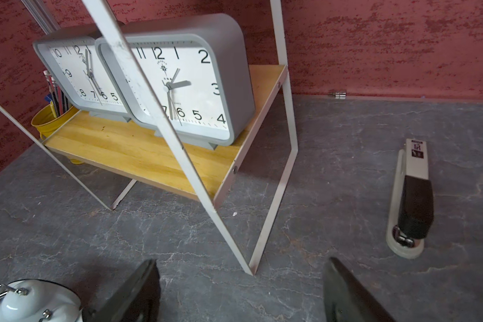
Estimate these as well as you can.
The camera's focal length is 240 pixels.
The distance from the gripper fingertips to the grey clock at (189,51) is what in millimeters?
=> 156 mm.
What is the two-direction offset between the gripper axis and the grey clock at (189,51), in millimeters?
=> 41 mm to the left, then 61 mm up.
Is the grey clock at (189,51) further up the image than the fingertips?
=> Yes.
